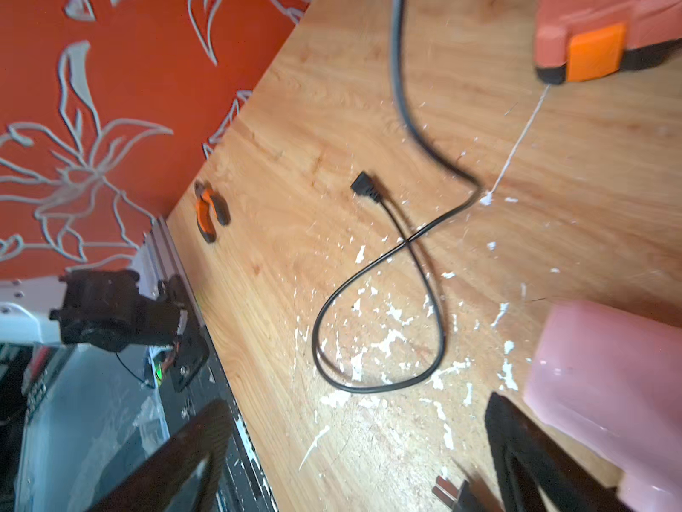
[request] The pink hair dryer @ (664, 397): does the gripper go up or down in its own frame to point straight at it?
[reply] down
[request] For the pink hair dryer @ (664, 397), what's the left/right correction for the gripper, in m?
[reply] right by 0.135
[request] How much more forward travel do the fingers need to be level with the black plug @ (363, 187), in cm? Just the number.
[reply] 28.1
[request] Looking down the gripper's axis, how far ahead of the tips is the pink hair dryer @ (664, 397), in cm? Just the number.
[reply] 2.5
